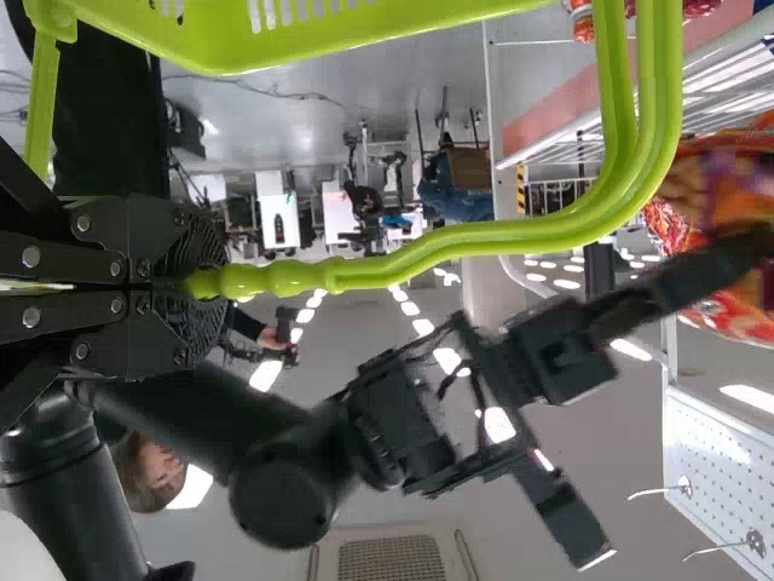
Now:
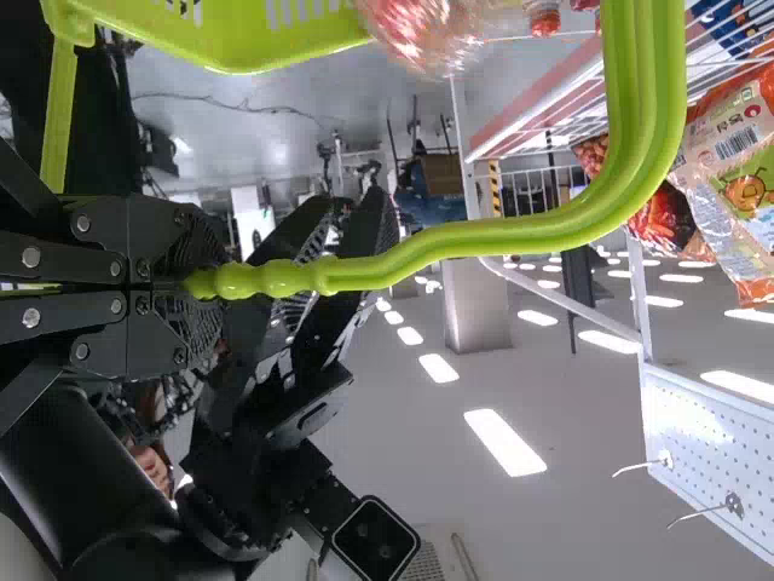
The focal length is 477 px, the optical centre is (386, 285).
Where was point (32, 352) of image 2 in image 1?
on the gripper
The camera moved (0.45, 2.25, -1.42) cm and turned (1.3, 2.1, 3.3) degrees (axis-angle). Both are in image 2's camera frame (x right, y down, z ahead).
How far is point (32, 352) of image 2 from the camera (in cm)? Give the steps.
In image 1: it moves with the camera, so can't triangulate
Depth ≈ 12.2 cm
